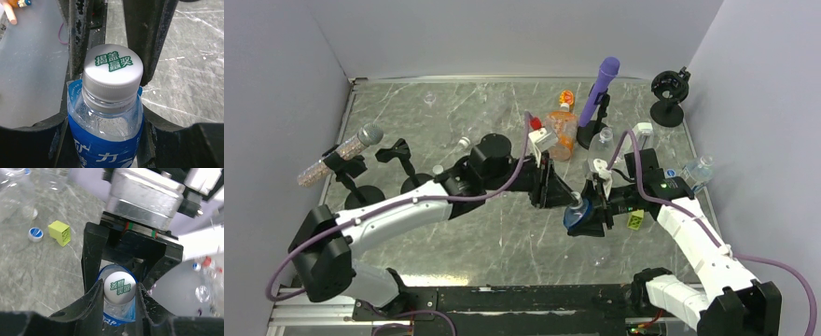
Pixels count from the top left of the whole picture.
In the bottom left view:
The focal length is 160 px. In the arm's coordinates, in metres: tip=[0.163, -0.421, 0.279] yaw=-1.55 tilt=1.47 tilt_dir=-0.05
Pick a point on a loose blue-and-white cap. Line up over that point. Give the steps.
Loose blue-and-white cap: pixel (34, 234)
Where the gripper would land: (121, 285)
Error right in the picture: about -0.096 m
Error up in the picture: about 0.193 m
Picture right, in the arm's axes = (cos(yaw), sin(yaw)) = (cos(-1.55), sin(-1.55)) = (0.021, -1.000)
Picture up, in the arm's axes = (-sin(yaw), cos(yaw)) = (1.000, 0.021)
Move = error right * picture right + error up * picture up = -0.096 * (0.021, -1.000) + 0.193 * (1.000, 0.021) = (0.191, 0.100) m
Goal = tip + move = (0.163, -0.421) + (0.191, 0.100) = (0.354, -0.321) m
Length of the move = sqrt(0.191^2 + 0.100^2) = 0.216 m
Lined up before moving (within 0.02 m)? 0.216 >= 0.02, so no
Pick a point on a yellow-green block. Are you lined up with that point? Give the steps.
Yellow-green block: pixel (59, 233)
Where the gripper would land: (121, 285)
Error right in the picture: about -0.048 m
Error up in the picture: about 0.204 m
Picture right, in the arm's axes = (cos(yaw), sin(yaw)) = (cos(-1.55), sin(-1.55)) = (0.021, -1.000)
Picture up, in the arm's axes = (-sin(yaw), cos(yaw)) = (1.000, 0.021)
Move = error right * picture right + error up * picture up = -0.048 * (0.021, -1.000) + 0.204 * (1.000, 0.021) = (0.203, 0.052) m
Goal = tip + move = (0.163, -0.421) + (0.203, 0.052) = (0.366, -0.369) m
Length of the move = sqrt(0.203^2 + 0.052^2) = 0.210 m
Lined up (within 0.02 m)? 0.210 >= 0.02, so no
